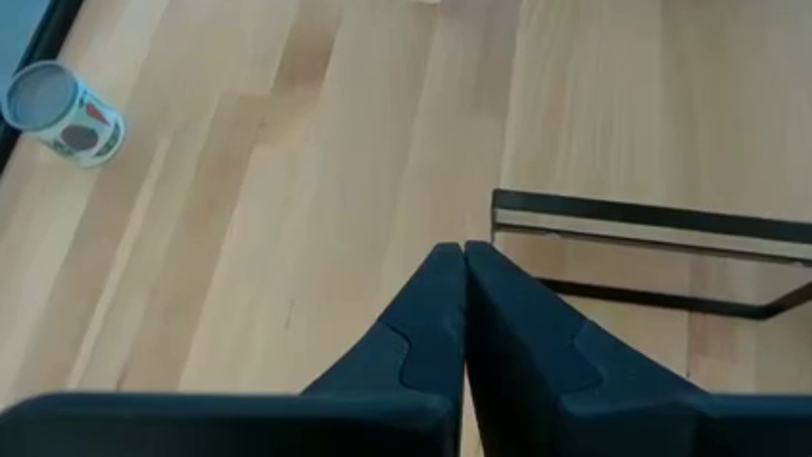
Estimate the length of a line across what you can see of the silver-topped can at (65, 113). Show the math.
Physical span: about 6.1 cm
Opposite edges: (47, 145), (83, 84)
Span in the image = sqrt((83 - 47)^2 + (145 - 84)^2) = 71 px
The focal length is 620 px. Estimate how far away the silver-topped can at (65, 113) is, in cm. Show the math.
Depth = focal length * physical span / span in the image = 620 * 6.1 / 71 = 53.3 cm
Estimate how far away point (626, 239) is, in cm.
32.7
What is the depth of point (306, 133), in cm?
56.8
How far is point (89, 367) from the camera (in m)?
0.51
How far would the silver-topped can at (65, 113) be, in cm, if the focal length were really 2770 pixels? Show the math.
Depth = focal length * physical span / span in the image = 2770 * 6.1 / 71 = 238.0 cm
